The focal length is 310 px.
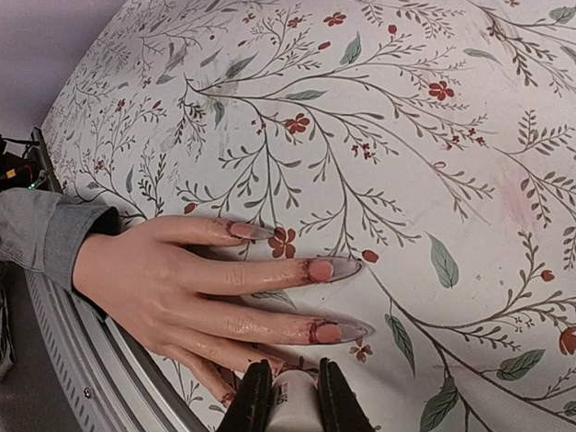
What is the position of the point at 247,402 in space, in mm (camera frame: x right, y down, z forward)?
(-10, 46, 67)

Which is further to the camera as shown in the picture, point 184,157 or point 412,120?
point 184,157

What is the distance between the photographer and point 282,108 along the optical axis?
0.644 ft

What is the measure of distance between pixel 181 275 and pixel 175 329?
31 millimetres

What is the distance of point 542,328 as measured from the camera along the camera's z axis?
0.325ft

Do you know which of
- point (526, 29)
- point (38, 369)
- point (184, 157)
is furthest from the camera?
point (38, 369)

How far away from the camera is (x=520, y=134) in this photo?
0.12 meters

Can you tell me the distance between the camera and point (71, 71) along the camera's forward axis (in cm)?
50.8

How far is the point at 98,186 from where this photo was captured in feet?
0.92

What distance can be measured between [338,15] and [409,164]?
0.14 meters

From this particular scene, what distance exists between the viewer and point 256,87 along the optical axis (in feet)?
0.70

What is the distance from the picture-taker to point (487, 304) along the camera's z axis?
0.375 ft

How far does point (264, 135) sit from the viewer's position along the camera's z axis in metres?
0.20

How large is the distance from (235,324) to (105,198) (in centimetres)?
20.9

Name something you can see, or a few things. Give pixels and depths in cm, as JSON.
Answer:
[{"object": "nails", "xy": [321, 269], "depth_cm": 14.0}, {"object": "white cap", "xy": [293, 405], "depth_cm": 6.8}]

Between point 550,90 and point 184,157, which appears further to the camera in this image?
point 184,157

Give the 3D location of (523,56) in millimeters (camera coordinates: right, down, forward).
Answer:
(138, -94, 131)

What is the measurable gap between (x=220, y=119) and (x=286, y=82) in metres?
0.06
